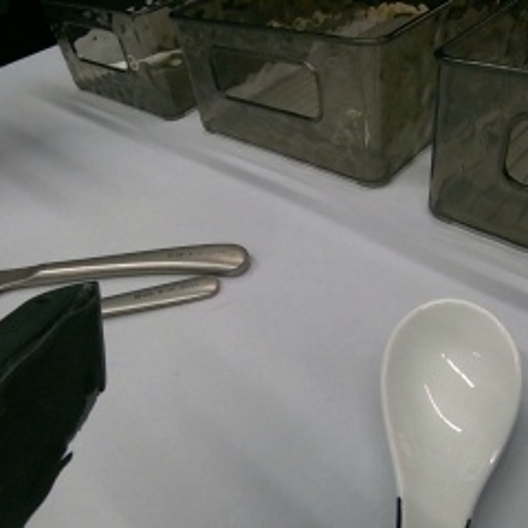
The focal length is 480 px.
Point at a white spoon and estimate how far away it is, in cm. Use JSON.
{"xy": [452, 368], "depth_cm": 15.4}
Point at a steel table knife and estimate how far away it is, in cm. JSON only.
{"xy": [207, 258], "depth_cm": 22.6}
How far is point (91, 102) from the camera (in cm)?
40.7
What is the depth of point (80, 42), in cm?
38.1
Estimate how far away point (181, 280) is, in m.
0.23
